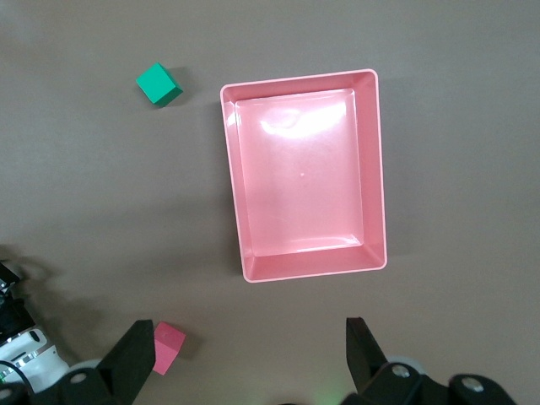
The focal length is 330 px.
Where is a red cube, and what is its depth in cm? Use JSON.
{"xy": [167, 347], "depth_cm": 62.2}
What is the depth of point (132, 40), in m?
0.57
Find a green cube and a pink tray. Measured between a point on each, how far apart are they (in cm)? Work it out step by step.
Green cube: at (158, 83), depth ≈ 54.0 cm
Pink tray: at (375, 169), depth ≈ 53.4 cm
Difference in the image plane ≈ 38.7 cm
Depth difference = 54.0 − 53.4 = 0.6 cm
Distance = √(difference in the image plane² + depth difference²) = √(38.7² + 0.6²) = 38.7 cm
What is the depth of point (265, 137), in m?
0.60
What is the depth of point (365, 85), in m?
0.53
